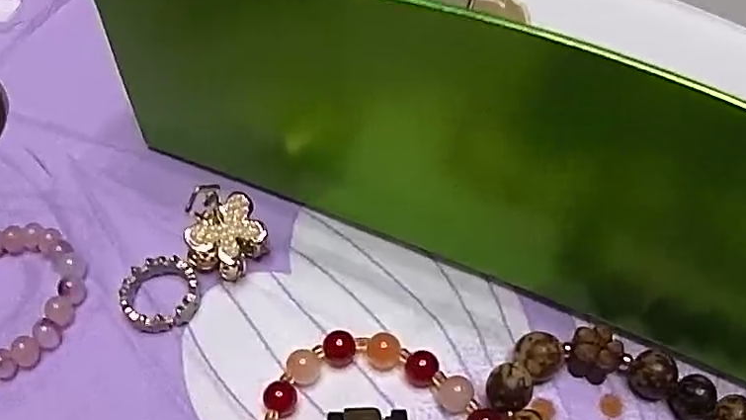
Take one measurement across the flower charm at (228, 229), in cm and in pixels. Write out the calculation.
Real size ≈ 2.1 cm
Endpoints: (215, 267), (242, 193)
Size in pixels = √((242 − 215)² + (267 − 193)²) = 79 px
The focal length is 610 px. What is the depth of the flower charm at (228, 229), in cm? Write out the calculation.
Depth = focal length × real size ÷ size in pixels = 610 × 2.1 ÷ 79 = 16.2 cm
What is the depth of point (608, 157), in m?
0.108
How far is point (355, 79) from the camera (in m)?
0.126
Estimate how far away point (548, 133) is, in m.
0.111
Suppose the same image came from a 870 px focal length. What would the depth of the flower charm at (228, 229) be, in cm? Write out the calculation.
Depth = focal length × real size ÷ size in pixels = 870 × 2.1 ÷ 79 = 23.1 cm
